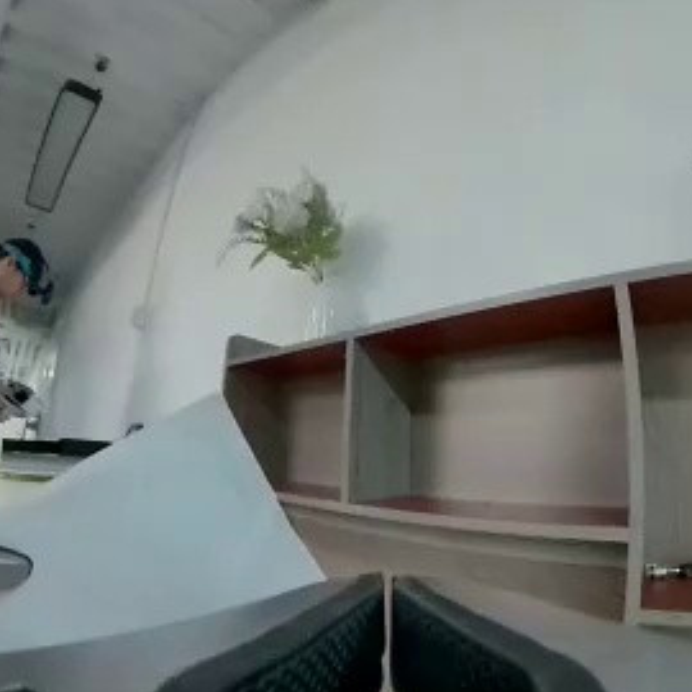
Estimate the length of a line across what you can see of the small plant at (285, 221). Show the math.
Physical size ≈ 19.2 cm
Endpoints: (241, 211), (341, 234)
Size in the image = sqrt((341 - 241)^2 + (234 - 211)^2) = 103 px
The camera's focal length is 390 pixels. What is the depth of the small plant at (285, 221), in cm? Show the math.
Depth = focal length * physical size / size in the image = 390 * 19.2 / 103 = 72.7 cm
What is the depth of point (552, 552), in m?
0.421
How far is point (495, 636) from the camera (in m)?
0.070
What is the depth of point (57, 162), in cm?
169.9
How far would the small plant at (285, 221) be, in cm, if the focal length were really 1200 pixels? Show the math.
Depth = focal length * physical size / size in the image = 1200 * 19.2 / 103 = 223.7 cm
